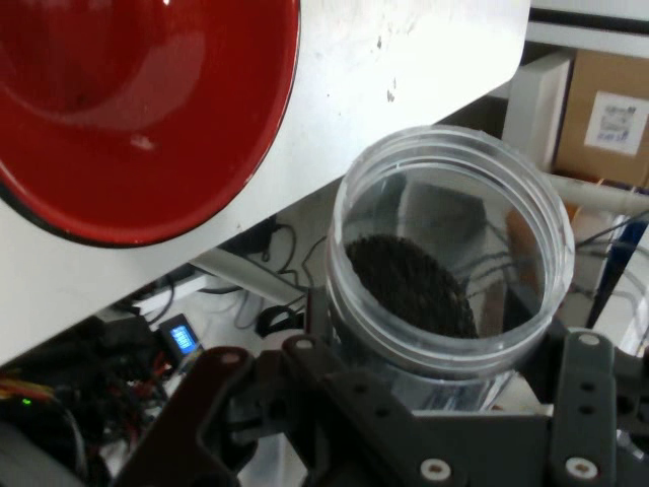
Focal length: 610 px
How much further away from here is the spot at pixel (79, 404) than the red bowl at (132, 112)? 31.6 centimeters.
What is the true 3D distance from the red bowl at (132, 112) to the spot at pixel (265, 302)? 108.0 centimeters.
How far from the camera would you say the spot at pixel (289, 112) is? 37.9 centimeters.
